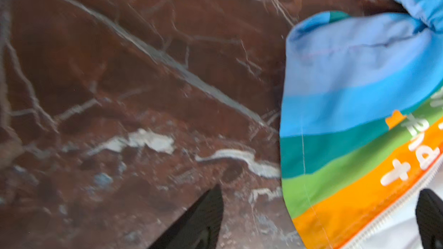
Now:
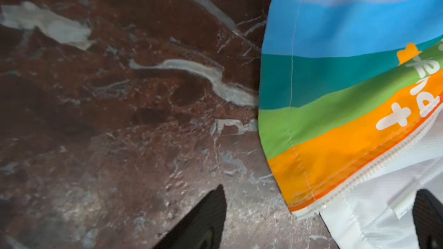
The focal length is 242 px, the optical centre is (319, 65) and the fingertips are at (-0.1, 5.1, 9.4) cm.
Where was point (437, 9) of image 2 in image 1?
[414, 79]
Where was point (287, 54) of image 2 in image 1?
[298, 134]
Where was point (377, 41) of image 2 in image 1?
[367, 113]
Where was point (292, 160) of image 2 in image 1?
[311, 218]
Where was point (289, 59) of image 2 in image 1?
[300, 138]
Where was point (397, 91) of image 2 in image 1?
[395, 149]
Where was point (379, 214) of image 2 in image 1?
out of view
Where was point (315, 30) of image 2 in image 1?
[317, 114]
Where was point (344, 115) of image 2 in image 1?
[350, 175]
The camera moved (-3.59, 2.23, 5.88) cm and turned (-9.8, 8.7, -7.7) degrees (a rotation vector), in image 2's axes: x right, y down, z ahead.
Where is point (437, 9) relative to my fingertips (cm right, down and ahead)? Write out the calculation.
In image 1: (414, 79)
Lens distortion: small
Corrected for the turn = (414, 79) rotated by (9.8, -8.7, 7.7) degrees = (374, 48)
Parallax in x = 374 − 437 = -63 px
Pixels from centre = 374 − 319 = 55 px
Depth = (focal length × move right − pixels from centre × move ahead) ÷ parallax = (242 × (-3.59) − 55 × 5.88) ÷ (-63) = (-868.78 − 323.4) ÷ (-63) = -1192.18 ÷ (-63) = 18.9 cm
Right of the camera ≈ 9.3 cm
Down from the camera ≈ -4.1 cm
Offset = (right, down, depth) − fingertips = (9.3, -4.1, 18.9) − (-0.1, 5.1, 9.4) = (9.4, -9.2, 9.5) cm
Is that point where the fingertips would close? no
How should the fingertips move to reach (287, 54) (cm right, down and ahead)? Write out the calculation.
In image 1: (298, 134)
Lens distortion: small
Corrected for the turn = (298, 134) rotated by (9.8, -8.7, 7.7) degrees = (255, 86)
Parallax in x = 255 − 287 = -32 px
Pixels from centre = 255 − 319 = -64 px
Depth = (focal length × move right − pixels from centre × move ahead) ÷ parallax = (242 × (-3.59) − (-64) × 5.88) ÷ (-32) = (-868.78 − (-376.32)) ÷ (-32) = -492.46 ÷ (-32) = 15.4 cm
Right of the camera = (x − centre x) × depth ÷ focal length = (287 − 319) × 15.4 ÷ 242 = -2.0 cm
Down from the camera = (y − centre y) × depth ÷ focal length = (54 − 65) × 15.4 ÷ 242 = -0.7 cm
Offset = (right, down, depth) − fingertips = (-2.0, -0.7, 15.4) − (-0.1, 5.1, 9.4) = (-1.9, -5.8, 6.0) cm
Is that point where the fingertips would close? no
